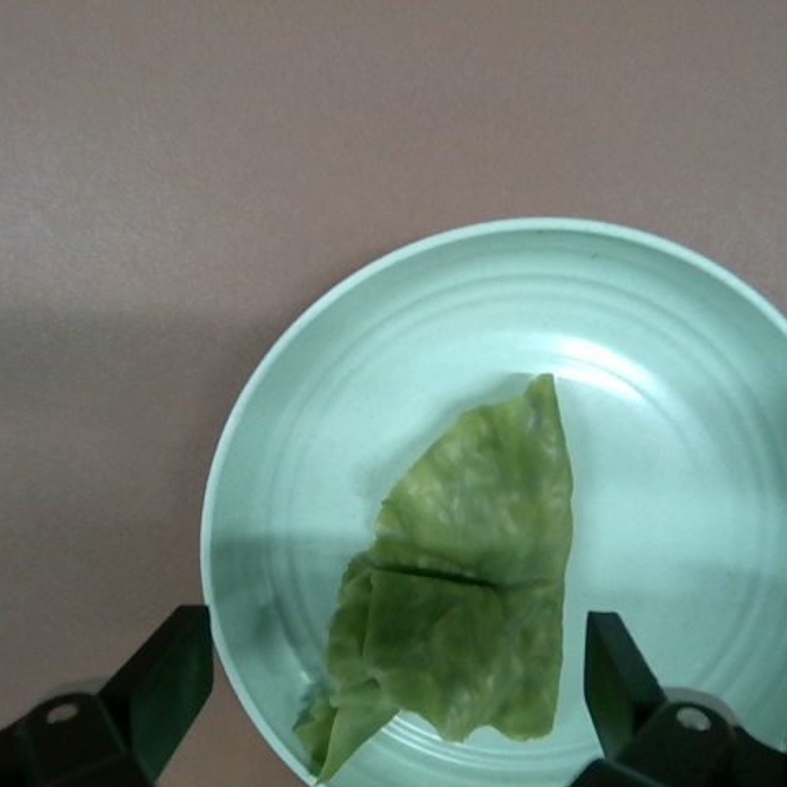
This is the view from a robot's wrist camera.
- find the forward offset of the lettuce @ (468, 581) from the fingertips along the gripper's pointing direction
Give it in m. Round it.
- 0.03 meters.
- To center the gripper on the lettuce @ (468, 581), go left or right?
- Right.
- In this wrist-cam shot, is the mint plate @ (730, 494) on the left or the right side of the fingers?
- Right.
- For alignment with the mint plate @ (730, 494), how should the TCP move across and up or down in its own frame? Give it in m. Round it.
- Right by 0.10 meters, up by 0.03 meters.
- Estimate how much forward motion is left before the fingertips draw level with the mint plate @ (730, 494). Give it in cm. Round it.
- 4 centimeters.
